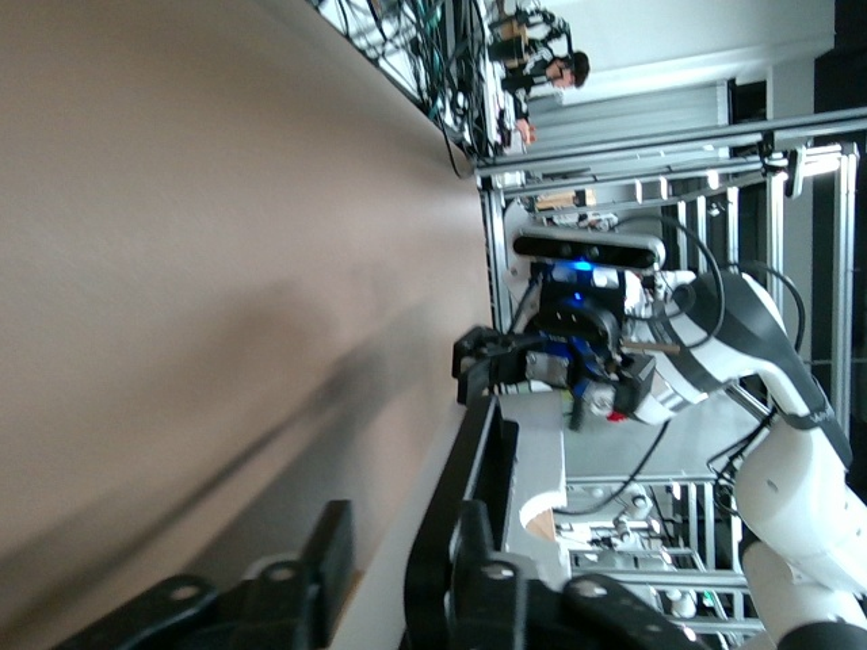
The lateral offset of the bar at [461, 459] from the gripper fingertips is 0.019 metres right.
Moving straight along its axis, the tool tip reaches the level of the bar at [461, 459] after 0.025 metres.
